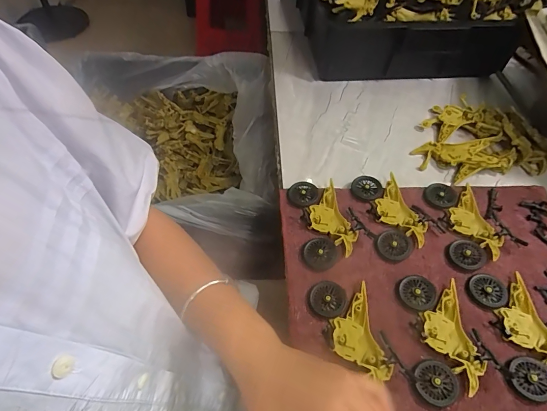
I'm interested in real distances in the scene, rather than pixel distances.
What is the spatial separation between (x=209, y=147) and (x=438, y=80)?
46.9 cm

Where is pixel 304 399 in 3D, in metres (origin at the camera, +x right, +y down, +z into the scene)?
(0.021, 0.127, 0.229)

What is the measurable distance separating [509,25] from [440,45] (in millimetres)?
105

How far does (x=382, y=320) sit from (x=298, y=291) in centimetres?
8.7

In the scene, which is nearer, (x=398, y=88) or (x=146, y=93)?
(x=398, y=88)

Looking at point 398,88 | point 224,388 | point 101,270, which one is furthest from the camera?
point 398,88

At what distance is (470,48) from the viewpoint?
20.01 inches

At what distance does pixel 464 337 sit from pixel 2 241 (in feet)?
1.204

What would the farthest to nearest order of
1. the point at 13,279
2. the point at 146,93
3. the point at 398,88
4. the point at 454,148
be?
the point at 146,93
the point at 398,88
the point at 454,148
the point at 13,279

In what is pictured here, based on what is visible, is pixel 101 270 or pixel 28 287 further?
pixel 101 270

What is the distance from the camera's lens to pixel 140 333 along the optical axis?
244mm

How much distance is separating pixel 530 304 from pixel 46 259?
1.384 feet

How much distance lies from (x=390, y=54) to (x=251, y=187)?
0.991 ft

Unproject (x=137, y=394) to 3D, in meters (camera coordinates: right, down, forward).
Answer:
(-0.097, 0.134, 0.248)

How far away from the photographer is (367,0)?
0.488 m

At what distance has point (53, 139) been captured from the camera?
224 millimetres

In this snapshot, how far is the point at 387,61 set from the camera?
0.553m

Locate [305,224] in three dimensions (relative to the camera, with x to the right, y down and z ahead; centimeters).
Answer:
(3.7, 2.3, 40.7)

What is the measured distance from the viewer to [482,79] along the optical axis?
606 millimetres

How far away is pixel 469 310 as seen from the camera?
35.6 cm

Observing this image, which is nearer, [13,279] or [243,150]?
[13,279]

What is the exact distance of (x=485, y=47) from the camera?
19.80 inches

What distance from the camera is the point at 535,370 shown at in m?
0.313
